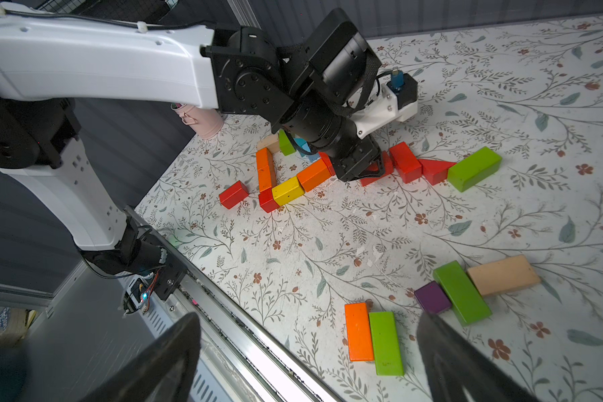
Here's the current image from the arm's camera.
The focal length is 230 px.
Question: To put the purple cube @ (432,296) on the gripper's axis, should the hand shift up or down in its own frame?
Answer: Go down.

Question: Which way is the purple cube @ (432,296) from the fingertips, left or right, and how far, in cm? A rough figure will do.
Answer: From here, 14 cm to the right.

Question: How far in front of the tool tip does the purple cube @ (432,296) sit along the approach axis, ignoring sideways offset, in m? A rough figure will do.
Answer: 0.13 m from the fingertips.

